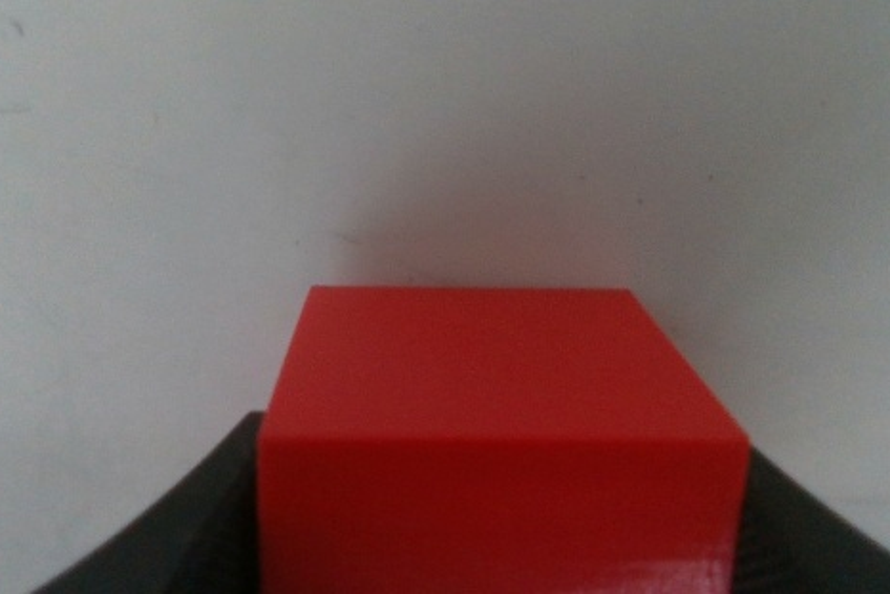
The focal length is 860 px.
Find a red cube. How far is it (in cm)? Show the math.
Pixel: (505, 449)
Opposite edges: (258, 440), (747, 440)
Size in pixels = 747 − 258 = 489 px
Real size ≈ 5.1 cm
Distance = focal length × real size / size in pixels = 860 × 5.1 / 489 = 9.0 cm
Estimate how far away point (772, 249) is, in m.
0.13
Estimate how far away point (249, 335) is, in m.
0.14
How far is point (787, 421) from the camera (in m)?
0.13
